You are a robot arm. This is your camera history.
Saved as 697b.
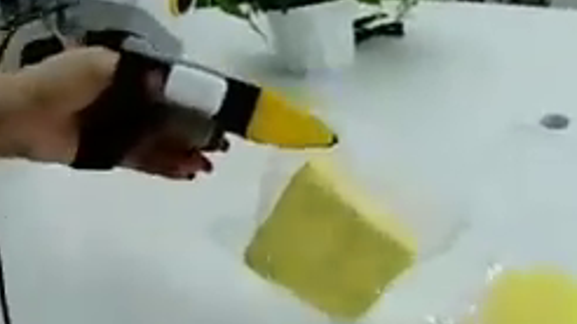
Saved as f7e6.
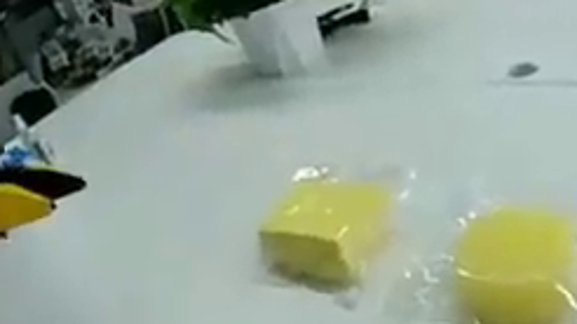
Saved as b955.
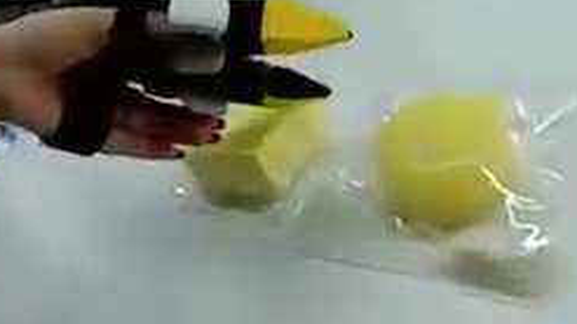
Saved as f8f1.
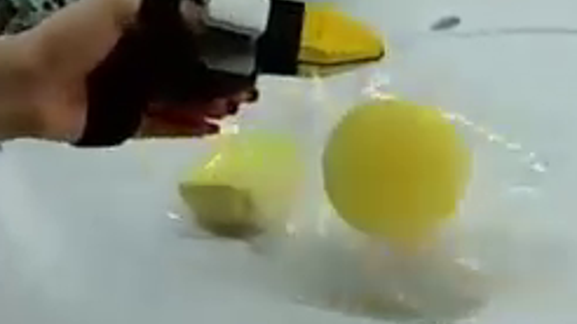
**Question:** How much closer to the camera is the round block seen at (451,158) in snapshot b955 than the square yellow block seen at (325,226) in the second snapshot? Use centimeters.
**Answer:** 12.4 centimetres

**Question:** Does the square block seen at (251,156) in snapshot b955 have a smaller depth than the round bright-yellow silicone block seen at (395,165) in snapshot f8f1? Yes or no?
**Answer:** No

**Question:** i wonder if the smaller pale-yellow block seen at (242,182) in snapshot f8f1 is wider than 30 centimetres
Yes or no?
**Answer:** No

